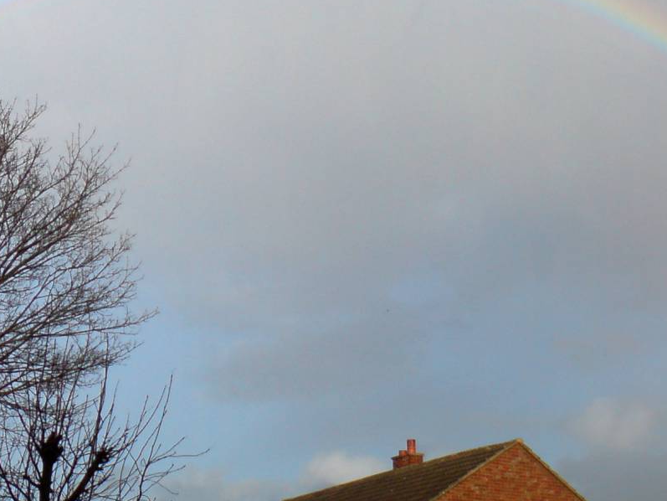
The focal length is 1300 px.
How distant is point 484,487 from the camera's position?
1373 inches

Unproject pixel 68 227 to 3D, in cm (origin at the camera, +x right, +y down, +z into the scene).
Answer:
(-441, -38, 2147)

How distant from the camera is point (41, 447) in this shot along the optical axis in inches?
437

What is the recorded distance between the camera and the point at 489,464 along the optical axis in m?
35.0

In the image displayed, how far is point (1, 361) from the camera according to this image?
769 inches

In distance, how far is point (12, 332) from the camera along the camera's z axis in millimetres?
20126

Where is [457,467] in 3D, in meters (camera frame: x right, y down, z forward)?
(3.37, 5.91, 35.87)

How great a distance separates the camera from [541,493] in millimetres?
35850

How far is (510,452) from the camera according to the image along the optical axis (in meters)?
35.7

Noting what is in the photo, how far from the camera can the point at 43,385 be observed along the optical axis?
13.9m

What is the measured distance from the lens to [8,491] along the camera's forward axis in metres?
11.3

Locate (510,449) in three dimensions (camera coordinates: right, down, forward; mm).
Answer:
(4778, 5390, 35637)
